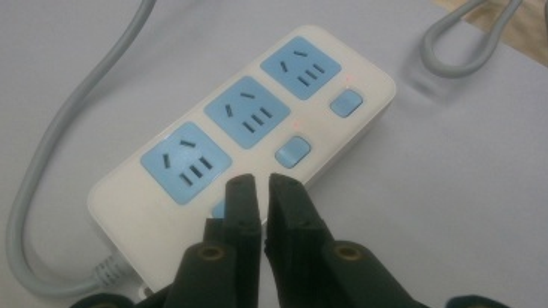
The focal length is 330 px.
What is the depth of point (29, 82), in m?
0.22
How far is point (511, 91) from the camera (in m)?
0.21
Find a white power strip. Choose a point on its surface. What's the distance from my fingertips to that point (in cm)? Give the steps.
Where the fingertips would meet: pixel (258, 198), depth ≈ 11.2 cm
White power strip: pixel (282, 118), depth ≈ 17.0 cm
Ahead = object depth - fingertip depth = 17.0 - 11.2 = 5.8 cm
Right of the fingertips ≈ 1.8 cm
Down from the fingertips ≈ -3.8 cm
Total distance = √(ahead² + right² + down²) = √(5.8² + 1.8² + (-3.8)²) = 7.2 cm
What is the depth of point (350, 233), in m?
0.18
